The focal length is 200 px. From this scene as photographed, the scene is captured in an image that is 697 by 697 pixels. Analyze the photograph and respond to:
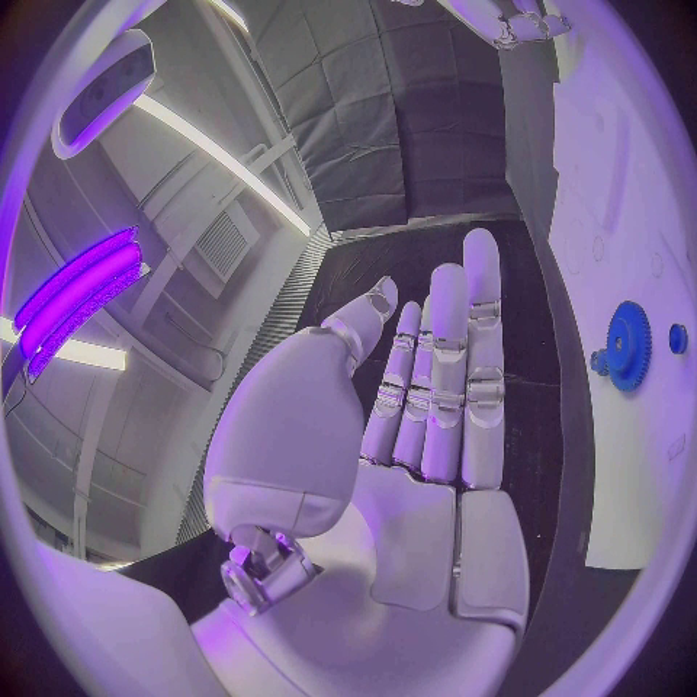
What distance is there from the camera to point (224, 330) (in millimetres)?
1417

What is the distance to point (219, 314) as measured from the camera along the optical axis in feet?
4.597

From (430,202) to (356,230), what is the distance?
583 millimetres

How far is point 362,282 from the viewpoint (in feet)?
3.518

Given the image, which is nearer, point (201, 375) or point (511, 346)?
point (511, 346)

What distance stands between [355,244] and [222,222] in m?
1.156

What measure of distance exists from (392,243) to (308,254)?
0.714 m

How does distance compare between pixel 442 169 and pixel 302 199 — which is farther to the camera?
pixel 302 199

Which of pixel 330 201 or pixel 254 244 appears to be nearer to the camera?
pixel 330 201

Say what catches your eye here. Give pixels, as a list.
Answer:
- bare palm (389, 513)

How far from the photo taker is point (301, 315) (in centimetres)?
114.1

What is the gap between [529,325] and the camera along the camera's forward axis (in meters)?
0.624

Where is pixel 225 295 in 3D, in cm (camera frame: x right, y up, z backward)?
(-106.1, 37.0, -144.3)

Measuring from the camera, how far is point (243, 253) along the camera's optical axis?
1551mm

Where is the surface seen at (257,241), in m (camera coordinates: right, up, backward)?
(-0.903, 0.834, -1.666)

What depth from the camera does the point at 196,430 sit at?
3.796 feet

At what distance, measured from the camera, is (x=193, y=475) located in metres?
1.066

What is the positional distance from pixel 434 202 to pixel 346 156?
1.897 feet
